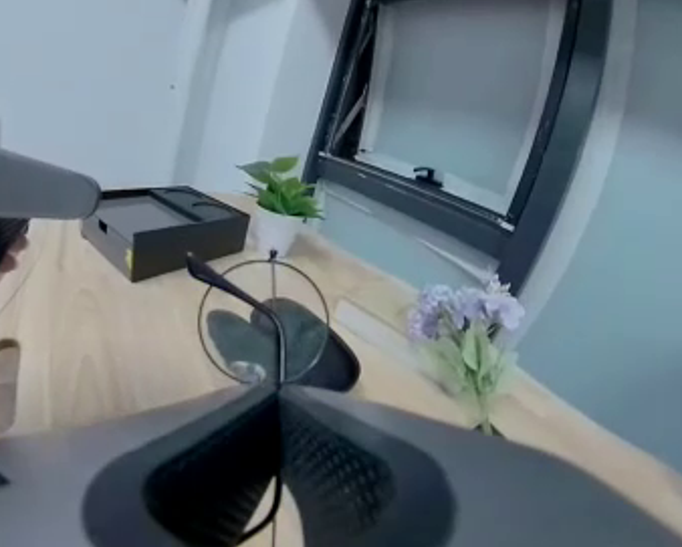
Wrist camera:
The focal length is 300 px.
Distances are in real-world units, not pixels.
Query: How far are the point at <455, 158> and the point at <118, 281> from each other? Round it. Reply in plain English.
Result: In the real scene, the point at <455, 158> and the point at <118, 281> are separated by 111 centimetres, point to point.
Query: So is the point at <455, 158> further from the camera than 50 centimetres, would you say? Yes or no?
Result: Yes
Query: Depth estimate for the point at <214, 65>, please. Round it. Reply in plain English.
Result: The depth of the point at <214, 65> is 134 centimetres.
Query: The point at <118, 281> is how far from the camera? Round it. Reply in plain English.
Result: The estimated depth of the point at <118, 281> from the camera is 37 centimetres.
